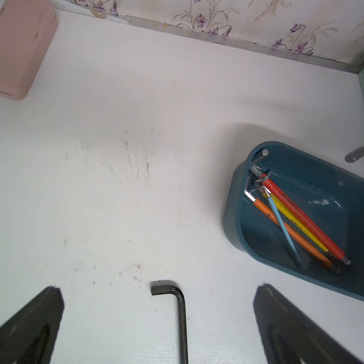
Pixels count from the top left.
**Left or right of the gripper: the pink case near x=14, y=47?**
left

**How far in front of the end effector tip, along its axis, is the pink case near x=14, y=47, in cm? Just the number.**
29.3

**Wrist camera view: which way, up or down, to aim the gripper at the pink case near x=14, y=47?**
up

